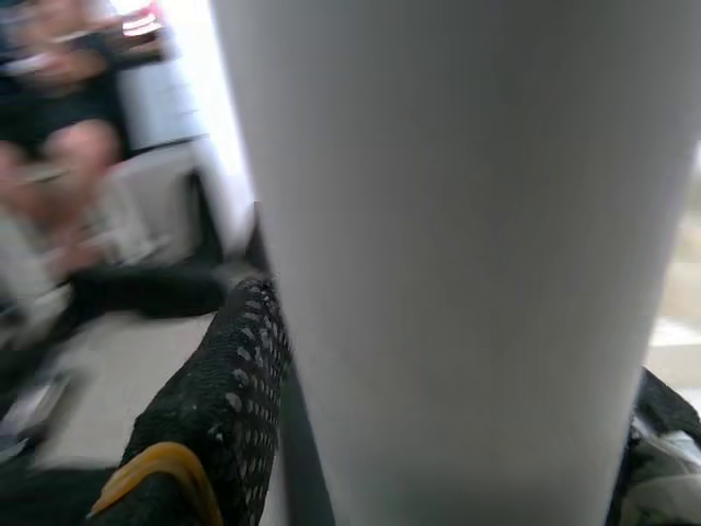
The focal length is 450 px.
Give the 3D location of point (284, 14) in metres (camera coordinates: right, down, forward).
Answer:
(-0.007, -0.025, 0.045)

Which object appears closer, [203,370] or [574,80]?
[574,80]

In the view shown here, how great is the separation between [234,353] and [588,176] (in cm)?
5.2

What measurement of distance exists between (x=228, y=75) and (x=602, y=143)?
0.046m

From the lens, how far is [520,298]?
5.0 cm

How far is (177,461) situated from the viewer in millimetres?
58

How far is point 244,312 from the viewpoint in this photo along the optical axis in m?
0.077

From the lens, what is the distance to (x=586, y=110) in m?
0.043

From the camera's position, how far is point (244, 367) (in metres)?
0.066

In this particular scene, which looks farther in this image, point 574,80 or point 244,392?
point 244,392

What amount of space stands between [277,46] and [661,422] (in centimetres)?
7.1

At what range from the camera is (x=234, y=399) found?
2.43 inches

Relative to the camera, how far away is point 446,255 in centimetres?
4.8

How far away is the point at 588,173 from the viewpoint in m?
0.045

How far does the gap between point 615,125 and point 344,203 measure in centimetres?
2.8

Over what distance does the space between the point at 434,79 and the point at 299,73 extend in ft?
0.047

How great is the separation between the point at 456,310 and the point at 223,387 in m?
0.034

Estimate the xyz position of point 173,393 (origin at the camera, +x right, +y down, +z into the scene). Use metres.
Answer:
(-0.025, 0.019, 0.061)

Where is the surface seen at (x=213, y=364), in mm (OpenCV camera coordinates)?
(-21, 15, 64)

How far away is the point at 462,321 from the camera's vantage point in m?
0.051
